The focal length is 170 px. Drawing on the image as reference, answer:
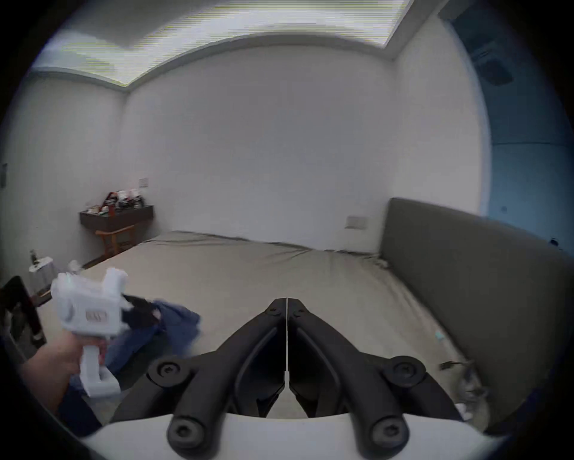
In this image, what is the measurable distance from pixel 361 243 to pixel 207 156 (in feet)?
5.019

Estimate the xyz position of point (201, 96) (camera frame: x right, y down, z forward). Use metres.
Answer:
(-0.809, -1.275, 1.149)

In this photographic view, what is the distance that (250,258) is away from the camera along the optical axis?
111.1cm

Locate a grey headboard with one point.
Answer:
(466, 264)

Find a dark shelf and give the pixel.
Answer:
(116, 218)

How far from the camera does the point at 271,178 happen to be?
4.250ft

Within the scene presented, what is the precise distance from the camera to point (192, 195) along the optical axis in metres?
1.410

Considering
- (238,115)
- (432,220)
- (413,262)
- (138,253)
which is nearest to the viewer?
(432,220)

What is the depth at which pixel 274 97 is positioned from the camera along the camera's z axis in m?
1.112

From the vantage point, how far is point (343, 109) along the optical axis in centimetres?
108.1

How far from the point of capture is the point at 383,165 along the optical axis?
115.6cm

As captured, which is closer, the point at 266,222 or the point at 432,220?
the point at 432,220

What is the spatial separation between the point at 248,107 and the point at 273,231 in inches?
42.65

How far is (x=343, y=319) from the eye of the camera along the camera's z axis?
0.608 m

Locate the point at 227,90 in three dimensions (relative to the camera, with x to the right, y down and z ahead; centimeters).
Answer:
(-53.0, -124.7, 112.2)

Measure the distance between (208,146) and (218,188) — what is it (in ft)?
1.298

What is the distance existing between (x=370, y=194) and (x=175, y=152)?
1825 millimetres

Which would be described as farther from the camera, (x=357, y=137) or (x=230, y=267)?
(x=357, y=137)

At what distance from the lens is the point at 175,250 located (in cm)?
108.7
